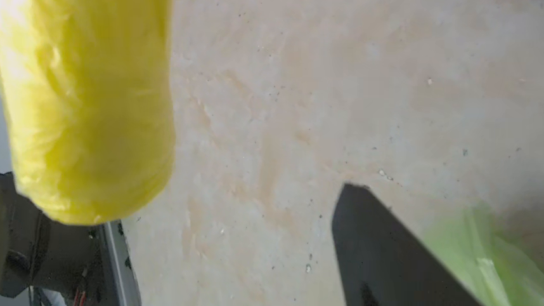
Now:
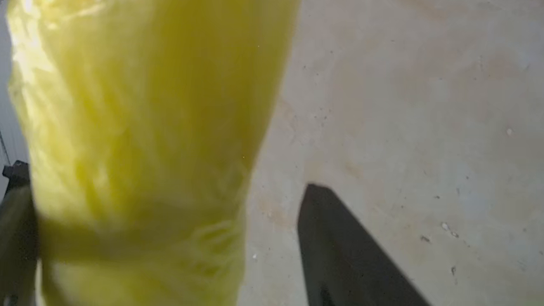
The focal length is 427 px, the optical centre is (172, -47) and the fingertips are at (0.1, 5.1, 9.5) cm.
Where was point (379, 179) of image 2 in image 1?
[326, 141]
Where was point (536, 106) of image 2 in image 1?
[449, 56]
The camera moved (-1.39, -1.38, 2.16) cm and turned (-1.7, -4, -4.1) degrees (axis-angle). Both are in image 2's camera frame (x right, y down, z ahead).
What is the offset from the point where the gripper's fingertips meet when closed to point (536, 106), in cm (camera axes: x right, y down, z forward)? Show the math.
Same point in image 1: (449, 56)
Lens distortion: small
With the camera's turn undone = (449, 56) rotated by (1.7, 4, 4.1) degrees = (483, 69)
Shift in x = 483 - 536 = -53 px
Pixels from centre = 483 - 172 = 311 px
Depth = (focal length · move right - pixels from centre · move ahead) / shift = (427 · (-1.39) - 311 · 2.16) / (-53) = (-593.53 - 671.76) / (-53) = -1265.29 / (-53) = 23.9 cm
Right of the camera ≈ 20.4 cm
Down from the camera ≈ 8.0 cm
From the fingertips = (right, down, depth) - fingertips = (20.4, 8.0, 23.9) - (0.1, 5.1, 9.5) = (20.3, 2.9, 14.4) cm
Would the fingertips close on that exact spot? no
